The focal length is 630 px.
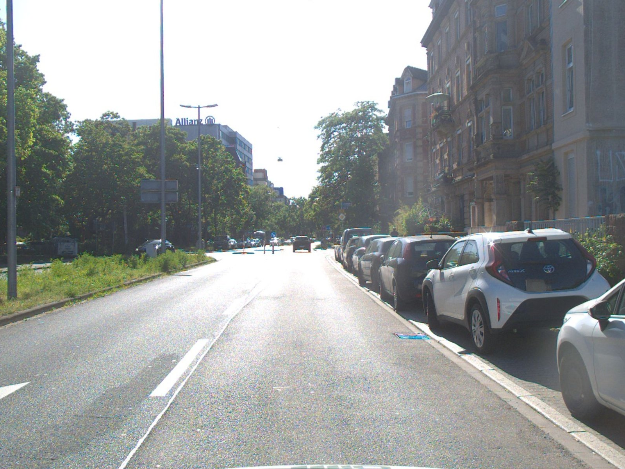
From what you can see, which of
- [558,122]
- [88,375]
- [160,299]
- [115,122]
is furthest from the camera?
[115,122]

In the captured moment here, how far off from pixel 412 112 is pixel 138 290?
53.5 m

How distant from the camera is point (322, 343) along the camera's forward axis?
9197 mm

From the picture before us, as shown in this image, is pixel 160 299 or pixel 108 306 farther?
pixel 160 299

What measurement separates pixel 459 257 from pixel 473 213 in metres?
26.7

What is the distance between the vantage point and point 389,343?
928 centimetres

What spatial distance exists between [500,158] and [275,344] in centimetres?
2129

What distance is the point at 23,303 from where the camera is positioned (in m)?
12.4

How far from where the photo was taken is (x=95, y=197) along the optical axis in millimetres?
56737

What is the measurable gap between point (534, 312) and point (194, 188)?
69.7 metres

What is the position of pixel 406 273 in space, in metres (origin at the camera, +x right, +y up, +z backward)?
(1.90, -0.75, -12.76)

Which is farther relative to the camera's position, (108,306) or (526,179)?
(526,179)

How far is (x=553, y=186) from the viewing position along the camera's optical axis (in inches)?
926

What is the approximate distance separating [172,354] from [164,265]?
56.1 feet

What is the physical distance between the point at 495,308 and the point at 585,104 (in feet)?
50.7

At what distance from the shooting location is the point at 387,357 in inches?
322

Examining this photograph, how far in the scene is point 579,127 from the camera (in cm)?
2145

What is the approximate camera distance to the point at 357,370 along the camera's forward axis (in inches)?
288

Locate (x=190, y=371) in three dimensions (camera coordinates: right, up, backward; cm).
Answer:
(-139, -150, -721)

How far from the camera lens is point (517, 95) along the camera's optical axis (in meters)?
28.0

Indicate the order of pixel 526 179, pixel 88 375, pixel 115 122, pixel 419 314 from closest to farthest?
pixel 88 375 → pixel 419 314 → pixel 526 179 → pixel 115 122

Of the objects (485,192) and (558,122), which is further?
(485,192)

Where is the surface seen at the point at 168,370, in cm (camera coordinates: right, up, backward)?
(-166, -149, -726)
